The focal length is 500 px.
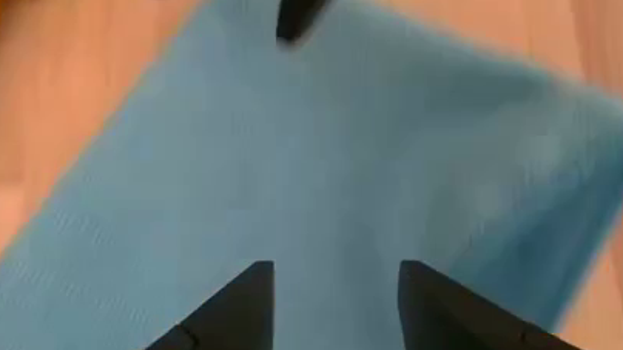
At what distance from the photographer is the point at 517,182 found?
0.18m

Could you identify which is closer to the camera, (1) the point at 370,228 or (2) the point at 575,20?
(1) the point at 370,228

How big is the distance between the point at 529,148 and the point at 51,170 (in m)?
0.17

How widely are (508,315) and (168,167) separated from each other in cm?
12.9

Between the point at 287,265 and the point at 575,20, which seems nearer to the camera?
the point at 287,265

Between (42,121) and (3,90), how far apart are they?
0.77 inches

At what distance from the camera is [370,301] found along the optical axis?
0.551 ft

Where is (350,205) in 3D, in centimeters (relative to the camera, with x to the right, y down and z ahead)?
(1.4, 1.1, 17.5)

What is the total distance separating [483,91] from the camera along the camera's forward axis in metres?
0.19

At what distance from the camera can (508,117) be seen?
0.18 m

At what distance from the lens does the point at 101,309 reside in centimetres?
16.4

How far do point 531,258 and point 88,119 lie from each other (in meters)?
0.16

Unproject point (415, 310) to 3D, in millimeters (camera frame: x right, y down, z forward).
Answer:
(20, 26, 95)

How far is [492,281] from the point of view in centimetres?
17.0

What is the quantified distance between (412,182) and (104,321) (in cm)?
11.5

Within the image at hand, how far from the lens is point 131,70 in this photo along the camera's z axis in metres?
0.18

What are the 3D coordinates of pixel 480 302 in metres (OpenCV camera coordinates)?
(0.028, 0.021, 0.084)

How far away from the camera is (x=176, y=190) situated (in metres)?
0.17

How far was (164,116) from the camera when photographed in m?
0.18

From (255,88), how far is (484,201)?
91 millimetres
